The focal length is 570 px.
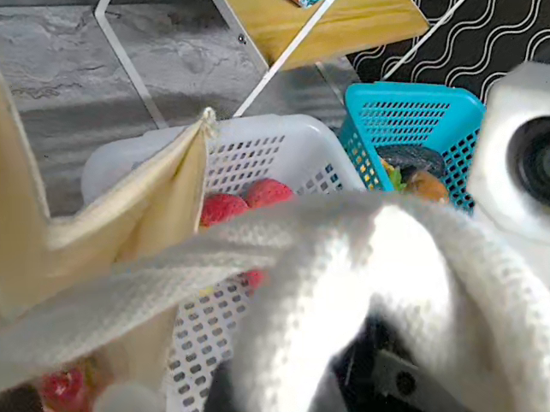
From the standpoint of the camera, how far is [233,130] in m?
0.50

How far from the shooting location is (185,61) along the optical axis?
666 mm

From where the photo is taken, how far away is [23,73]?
544 mm

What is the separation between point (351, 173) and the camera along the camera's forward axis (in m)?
0.55

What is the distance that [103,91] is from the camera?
0.58 meters

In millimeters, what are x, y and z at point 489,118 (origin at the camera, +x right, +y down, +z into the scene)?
(45, -18, 119)

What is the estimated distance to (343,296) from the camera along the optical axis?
9.2cm

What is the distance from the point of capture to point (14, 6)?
0.59 metres

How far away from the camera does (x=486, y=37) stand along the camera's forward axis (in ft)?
2.42
